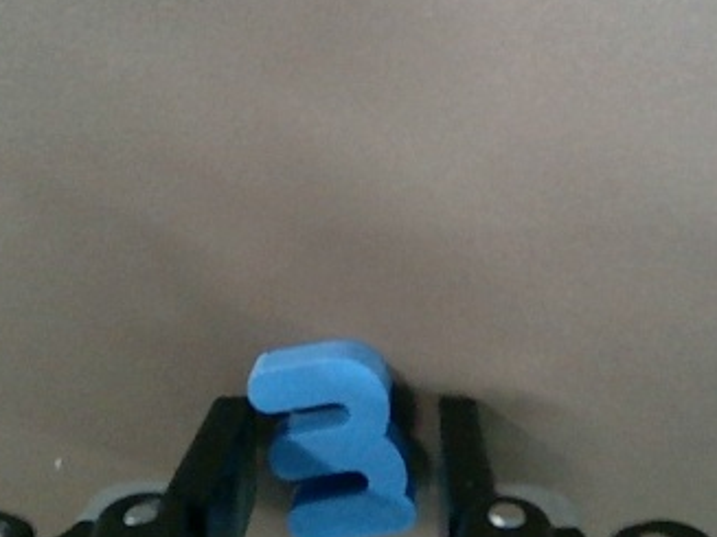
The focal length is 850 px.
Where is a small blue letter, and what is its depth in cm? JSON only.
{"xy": [336, 472], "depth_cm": 15.5}
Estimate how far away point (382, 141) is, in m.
0.142
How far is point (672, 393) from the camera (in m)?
0.150
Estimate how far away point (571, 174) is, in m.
0.142
